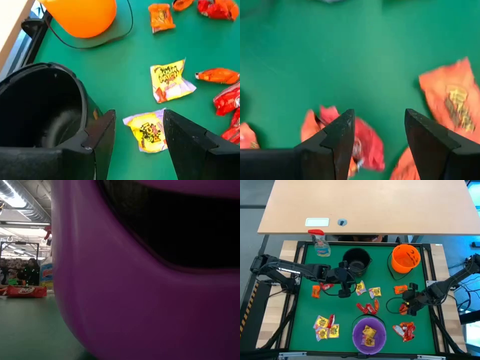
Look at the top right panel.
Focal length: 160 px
Tell me how to nudge the arm so it's aiming right at the red candy at [365, 142]. Answer in meters. Just the number. Use signs: + is left and down.

(0.010, 0.046)

